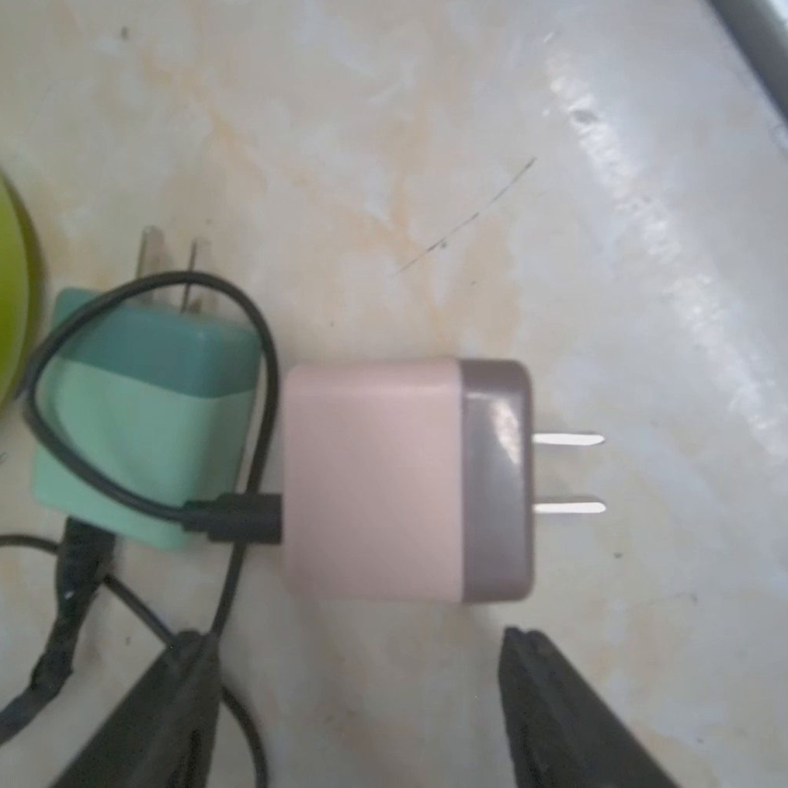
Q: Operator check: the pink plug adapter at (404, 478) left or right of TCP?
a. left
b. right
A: b.
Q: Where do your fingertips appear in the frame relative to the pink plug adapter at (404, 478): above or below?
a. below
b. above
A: a.
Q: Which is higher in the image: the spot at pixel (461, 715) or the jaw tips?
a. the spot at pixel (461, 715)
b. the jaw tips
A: b.
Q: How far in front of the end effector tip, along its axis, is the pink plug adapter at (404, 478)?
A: 10mm
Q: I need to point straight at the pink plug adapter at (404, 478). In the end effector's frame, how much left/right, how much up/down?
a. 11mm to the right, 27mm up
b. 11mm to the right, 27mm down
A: a.
